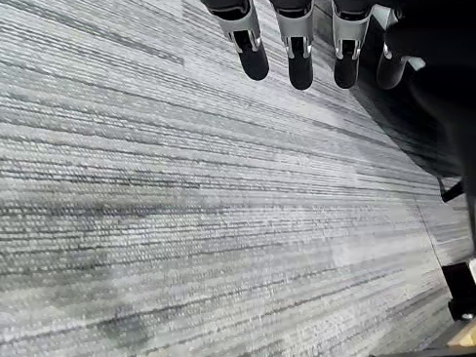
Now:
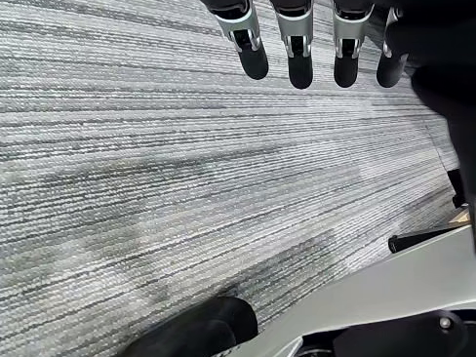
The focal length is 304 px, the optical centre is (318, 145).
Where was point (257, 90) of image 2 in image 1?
[213, 131]
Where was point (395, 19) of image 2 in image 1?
on the gripper
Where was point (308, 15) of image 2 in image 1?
on the gripper
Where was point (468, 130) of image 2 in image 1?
on the gripper
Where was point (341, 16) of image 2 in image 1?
on the gripper
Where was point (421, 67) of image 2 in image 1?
on the gripper
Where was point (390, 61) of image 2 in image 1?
on the gripper
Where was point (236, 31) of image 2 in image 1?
on the gripper
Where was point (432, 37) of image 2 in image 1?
on the gripper
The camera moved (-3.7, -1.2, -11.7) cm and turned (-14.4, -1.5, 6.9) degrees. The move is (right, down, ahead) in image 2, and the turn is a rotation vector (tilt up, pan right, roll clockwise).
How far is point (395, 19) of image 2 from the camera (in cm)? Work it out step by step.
In image 1: it moves with the camera, so can't triangulate
Depth by eye ≈ 6.5 cm
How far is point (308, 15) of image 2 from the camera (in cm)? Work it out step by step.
In image 1: it moves with the camera, so can't triangulate
Depth by eye ≈ 14.8 cm
